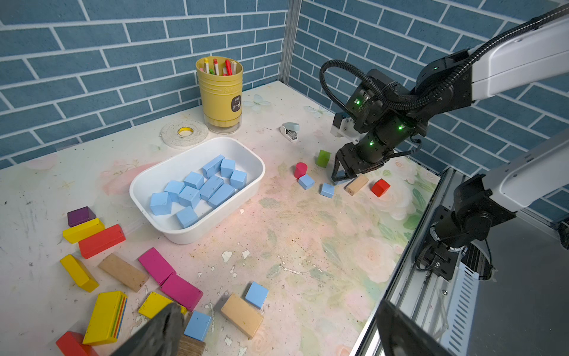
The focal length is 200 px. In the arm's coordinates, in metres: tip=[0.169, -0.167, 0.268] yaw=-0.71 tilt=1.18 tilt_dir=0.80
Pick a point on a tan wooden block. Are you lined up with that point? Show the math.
Tan wooden block: at (238, 310)
Where the gripper would land if it went straight down: (250, 350)
Error right in the picture ≈ -0.024 m
Error up in the picture ≈ 0.043 m
Picture right, in the arm's axes = (cos(yaw), sin(yaw)) = (cos(-0.71), sin(-0.71)) = (0.758, -0.652)
Picture up, in the arm's axes = (-sin(yaw), cos(yaw)) = (0.652, 0.758)
Move = error right × picture right + error up × picture up = -0.024 × (0.758, -0.652) + 0.043 × (0.652, 0.758) = (0.010, 0.048) m
Target = tip + move = (0.169, -0.167) + (0.010, 0.048) = (0.179, -0.119) m
Length of the move = √(0.010² + 0.048²) = 0.049 m
Lined up (within 0.02 m)? 0.049 ≥ 0.02, so no
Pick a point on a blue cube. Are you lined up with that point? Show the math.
Blue cube: at (161, 200)
Where the gripper would land if it went straight down: (250, 350)
Error right in the picture ≈ -0.190 m
Error up in the picture ≈ 0.210 m
Picture right, in the arm's axes = (cos(yaw), sin(yaw)) = (cos(-0.71), sin(-0.71)) = (0.758, -0.652)
Picture up, in the arm's axes = (-sin(yaw), cos(yaw)) = (0.652, 0.758)
Move = error right × picture right + error up × picture up = -0.190 × (0.758, -0.652) + 0.210 × (0.652, 0.758) = (-0.007, 0.283) m
Target = tip + move = (0.169, -0.167) + (-0.007, 0.283) = (0.162, 0.116) m
Length of the move = √((-0.007)² + 0.283²) = 0.283 m
Lined up (within 0.02 m)? 0.283 ≥ 0.02, so no
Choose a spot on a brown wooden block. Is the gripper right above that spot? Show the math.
Brown wooden block: at (113, 265)
Where the gripper would land if it went straight down: (250, 350)
Error right in the picture ≈ -0.232 m
Error up in the picture ≈ 0.103 m
Picture right, in the arm's axes = (cos(yaw), sin(yaw)) = (cos(-0.71), sin(-0.71)) = (0.758, -0.652)
Picture up, in the arm's axes = (-sin(yaw), cos(yaw)) = (0.652, 0.758)
Move = error right × picture right + error up × picture up = -0.232 × (0.758, -0.652) + 0.103 × (0.652, 0.758) = (-0.109, 0.229) m
Target = tip + move = (0.169, -0.167) + (-0.109, 0.229) = (0.060, 0.062) m
Length of the move = √((-0.109)² + 0.229²) = 0.254 m
Lined up (within 0.02 m)? 0.254 ≥ 0.02, so no
